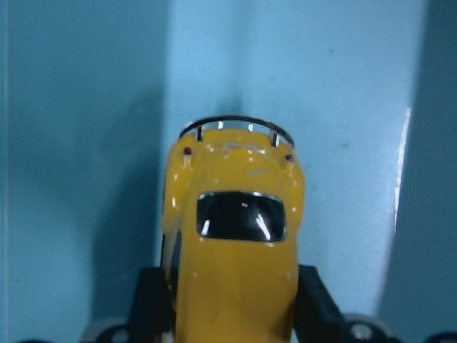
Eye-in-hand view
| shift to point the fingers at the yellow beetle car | right by 0.0 cm, then up by 4.4 cm |
